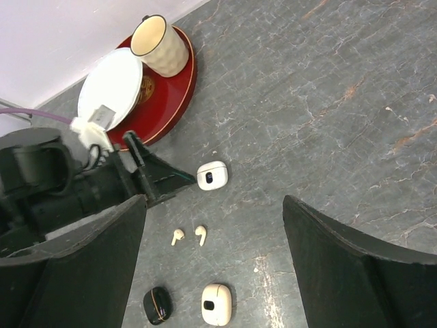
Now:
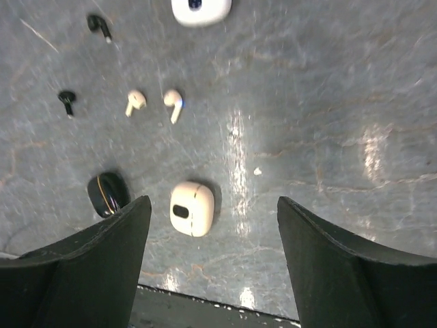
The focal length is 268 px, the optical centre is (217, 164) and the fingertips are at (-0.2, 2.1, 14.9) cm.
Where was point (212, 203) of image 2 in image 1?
[230, 298]
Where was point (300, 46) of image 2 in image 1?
[265, 194]
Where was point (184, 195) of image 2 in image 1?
[210, 292]
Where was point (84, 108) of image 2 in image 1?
[144, 245]
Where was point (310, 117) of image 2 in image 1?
[279, 230]
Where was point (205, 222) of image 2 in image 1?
[226, 312]
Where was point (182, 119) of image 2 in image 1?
[206, 243]
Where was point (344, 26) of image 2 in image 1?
[285, 182]
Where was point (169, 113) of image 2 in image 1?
[198, 240]
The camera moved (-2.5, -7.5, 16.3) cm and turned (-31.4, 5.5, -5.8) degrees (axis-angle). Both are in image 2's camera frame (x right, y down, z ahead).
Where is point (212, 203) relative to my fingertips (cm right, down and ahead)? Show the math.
Match in image 1: (230, 298)
Lens distortion: small
Without the rotation = (230, 298) rotated by (31.4, -5.5, 5.8) degrees = (199, 141)
Disparity in y = 141 - 203 = -62 px
Pixels from centre = 141 - 164 = -23 px
Depth = (focal length * move down - pixels from centre * move ahead) / disparity = (268 * (-7.5) - (-23) * 16.3) / (-62) = (-2010 - (-374.9)) / (-62) = -1635.1 / (-62) = 26.4 cm
Right of the camera = (x - centre x) * depth / focal length = (212 - 217) * 26.4 / 268 = -0.5 cm
Down from the camera = (y - centre y) * depth / focal length = (203 - 164) * 26.4 / 268 = 3.8 cm
From the fingertips = (right, down, depth) - fingertips = (-0.5, 3.8, 26.4) - (-0.2, 2.1, 14.9) = (-0.3, 1.7, 11.5) cm
Is that point where the fingertips would close? no
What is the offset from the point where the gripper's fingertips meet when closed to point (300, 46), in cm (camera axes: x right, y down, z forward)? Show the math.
Match in image 1: (265, 194)
Lens distortion: small
Without the rotation = (265, 194) rotated by (31.4, -5.5, 5.8) degrees = (246, 44)
Disparity in x = 246 - 300 = -54 px
Pixels from centre = 246 - 217 = 29 px
Depth = (focal length * move right - pixels from centre * move ahead) / disparity = (268 * (-2.5) - 29 * 16.3) / (-54) = (-670 - 472.7) / (-54) = -1142.7 / (-54) = 21.2 cm
Right of the camera = (x - centre x) * depth / focal length = (300 - 217) * 21.2 / 268 = 6.6 cm
Down from the camera = (y - centre y) * depth / focal length = (46 - 164) * 21.2 / 268 = -9.3 cm
From the fingertips = (right, down, depth) - fingertips = (6.6, -9.3, 21.2) - (-0.2, 2.1, 14.9) = (6.8, -11.4, 6.3) cm
Is that point where the fingertips would close? no
